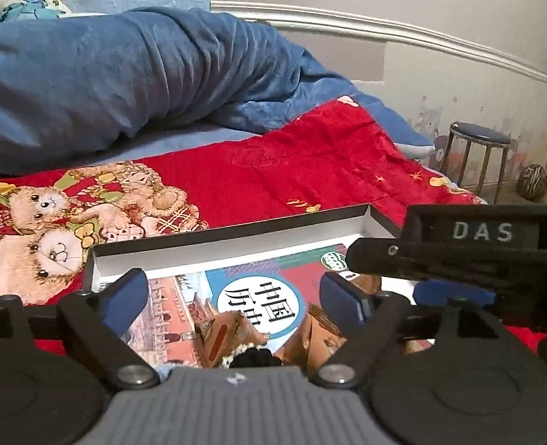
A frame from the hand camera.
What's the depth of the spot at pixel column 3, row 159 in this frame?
45.7 centimetres
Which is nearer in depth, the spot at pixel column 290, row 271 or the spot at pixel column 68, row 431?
The spot at pixel column 68, row 431
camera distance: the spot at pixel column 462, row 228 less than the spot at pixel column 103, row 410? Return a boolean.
False
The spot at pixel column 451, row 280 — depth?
12.9 centimetres
